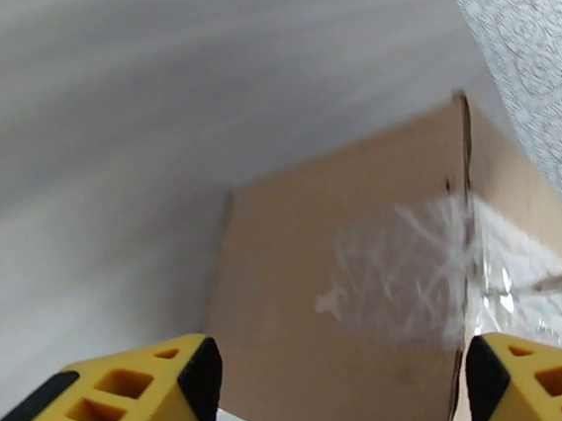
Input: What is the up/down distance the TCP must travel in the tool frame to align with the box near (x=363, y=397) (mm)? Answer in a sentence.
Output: In the eye-in-hand camera, the up/down gap between the gripper's aim and the box is 46mm down.
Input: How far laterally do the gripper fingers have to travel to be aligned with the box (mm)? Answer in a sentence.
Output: The side-to-side move that centers the gripper on the box is 8mm to the right.
